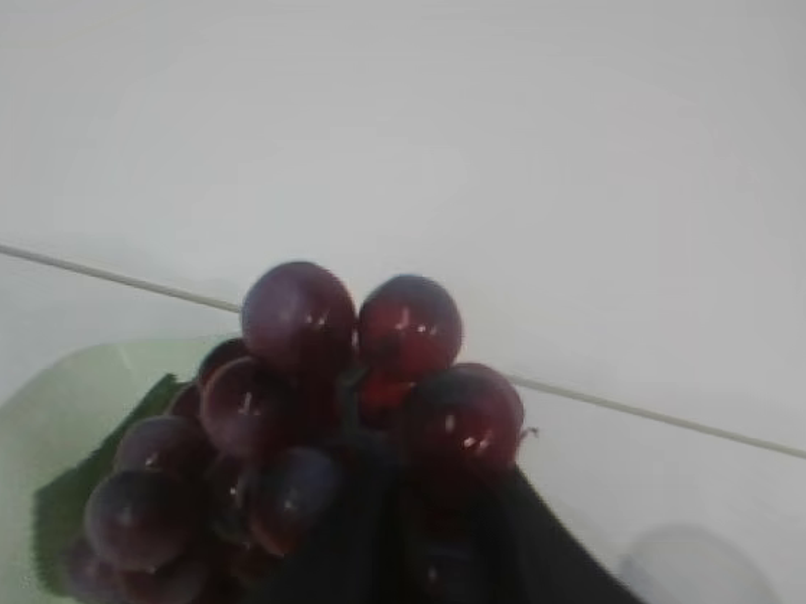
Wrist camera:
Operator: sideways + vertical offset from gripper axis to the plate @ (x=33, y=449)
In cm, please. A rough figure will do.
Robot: 13 cm left and 5 cm down
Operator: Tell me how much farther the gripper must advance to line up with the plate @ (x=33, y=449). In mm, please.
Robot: around 97 mm
